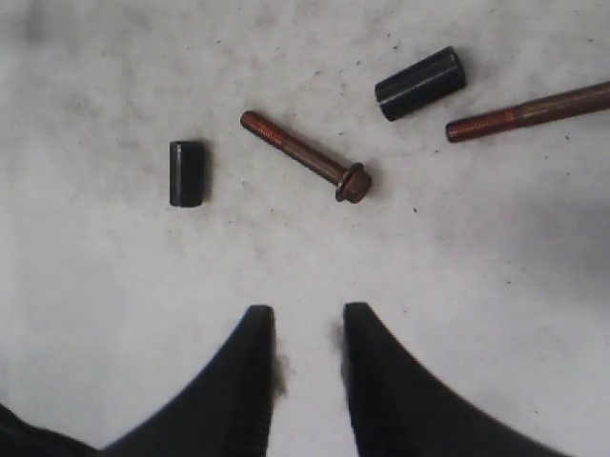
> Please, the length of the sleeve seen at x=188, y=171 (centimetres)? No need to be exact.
4
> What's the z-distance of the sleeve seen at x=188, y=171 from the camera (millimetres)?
251
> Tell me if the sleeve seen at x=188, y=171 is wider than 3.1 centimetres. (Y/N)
N
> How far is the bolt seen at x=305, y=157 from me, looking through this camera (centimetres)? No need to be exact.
22
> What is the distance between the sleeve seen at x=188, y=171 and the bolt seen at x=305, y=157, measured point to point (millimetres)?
69
